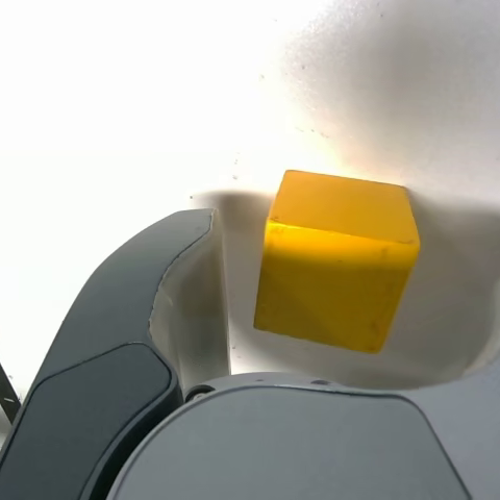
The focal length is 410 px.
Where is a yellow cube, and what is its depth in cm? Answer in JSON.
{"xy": [342, 242], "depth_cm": 10.9}
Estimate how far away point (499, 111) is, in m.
0.12
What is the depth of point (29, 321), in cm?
22.8
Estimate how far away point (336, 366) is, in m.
0.18
